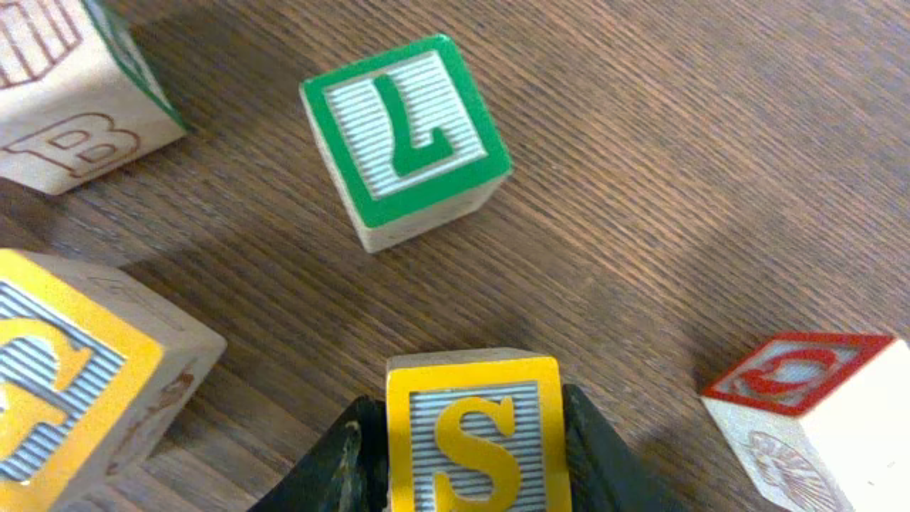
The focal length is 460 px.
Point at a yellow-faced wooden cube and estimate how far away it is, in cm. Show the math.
Location: (472, 398)
Endpoints: (389, 435), (564, 428)
Size in the image = sqrt((564 - 389)^2 + (435 - 428)^2) = 175 px
Actual size: about 3.0 cm
Depth = focal length * actual size / size in the image = 460 * 3.0 / 175 = 7.9 cm
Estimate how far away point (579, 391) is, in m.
0.086
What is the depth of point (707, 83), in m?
0.140
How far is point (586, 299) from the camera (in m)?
0.123
